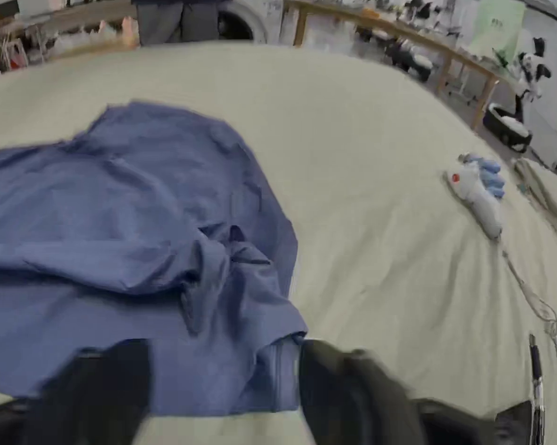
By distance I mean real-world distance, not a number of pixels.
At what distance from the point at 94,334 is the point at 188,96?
0.351 m

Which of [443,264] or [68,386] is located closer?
[68,386]

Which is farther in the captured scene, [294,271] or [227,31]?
[227,31]

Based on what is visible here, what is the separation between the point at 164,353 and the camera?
0.153 m

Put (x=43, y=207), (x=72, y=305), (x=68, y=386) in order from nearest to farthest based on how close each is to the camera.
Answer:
1. (x=68, y=386)
2. (x=72, y=305)
3. (x=43, y=207)

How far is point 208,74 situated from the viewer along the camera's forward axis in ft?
1.412

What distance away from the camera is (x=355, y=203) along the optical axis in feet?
0.888

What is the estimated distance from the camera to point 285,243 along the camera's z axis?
0.704ft

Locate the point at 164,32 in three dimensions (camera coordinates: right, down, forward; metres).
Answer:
(-0.406, -0.752, 0.806)

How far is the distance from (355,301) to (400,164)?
0.706ft

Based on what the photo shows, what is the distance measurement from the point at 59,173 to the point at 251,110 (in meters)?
0.266

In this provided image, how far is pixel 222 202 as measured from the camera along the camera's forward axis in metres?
0.231

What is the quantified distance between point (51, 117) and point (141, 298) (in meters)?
0.363

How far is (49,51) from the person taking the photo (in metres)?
1.008

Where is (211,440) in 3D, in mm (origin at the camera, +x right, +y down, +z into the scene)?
(-33, 134, 125)

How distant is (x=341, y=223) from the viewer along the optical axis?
0.822 ft

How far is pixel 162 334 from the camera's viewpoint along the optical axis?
162 mm

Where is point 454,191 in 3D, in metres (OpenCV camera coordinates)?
(0.247, -0.042, 0.326)

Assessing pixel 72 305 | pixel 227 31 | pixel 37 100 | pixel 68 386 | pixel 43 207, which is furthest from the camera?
pixel 227 31

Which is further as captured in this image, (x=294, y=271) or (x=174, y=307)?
(x=294, y=271)

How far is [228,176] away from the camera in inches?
10.06

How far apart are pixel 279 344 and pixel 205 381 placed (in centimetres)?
5.5

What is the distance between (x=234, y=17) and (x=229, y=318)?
1347mm
